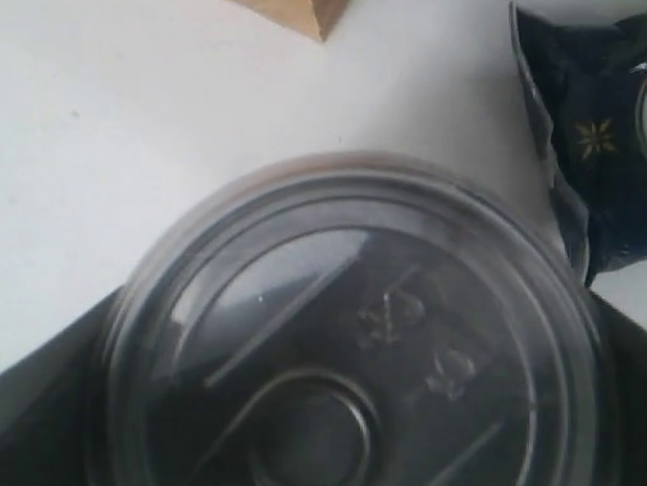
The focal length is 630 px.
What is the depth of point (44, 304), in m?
0.237
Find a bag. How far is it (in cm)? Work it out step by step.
Position in the image: (641, 103)
Opposite edges: (634, 17), (646, 258)
Apparent size = √((646 − 634)² + (258 − 17)²) = 241 px
True size ≈ 8.1 cm
Depth = focal length × true size / apparent size = 630 × 8.1 / 241 = 21.2 cm
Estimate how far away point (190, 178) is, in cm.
24.2
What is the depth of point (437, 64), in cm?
24.7
